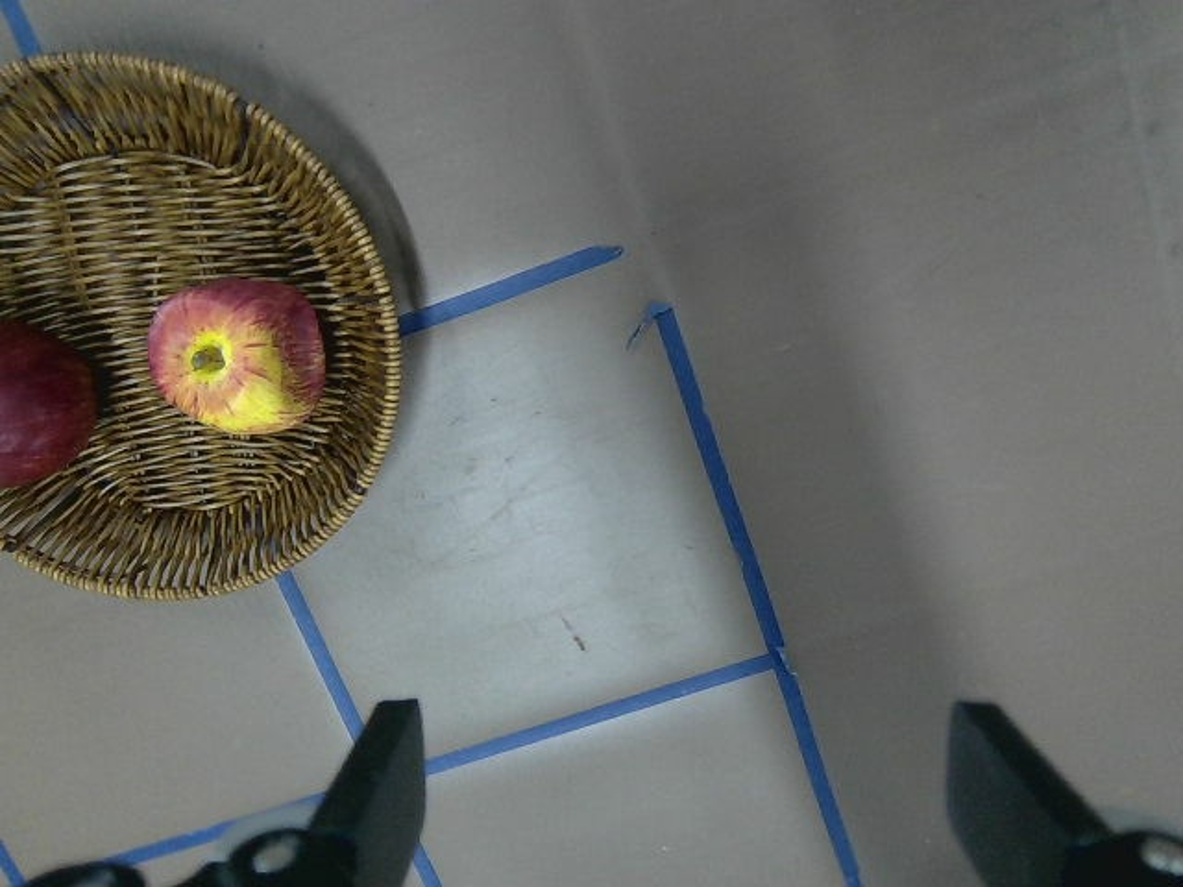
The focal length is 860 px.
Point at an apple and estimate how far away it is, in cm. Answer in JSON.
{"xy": [235, 350], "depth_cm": 37.3}
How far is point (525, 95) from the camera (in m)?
0.41
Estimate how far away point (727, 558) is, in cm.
46.4
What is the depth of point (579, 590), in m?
0.47
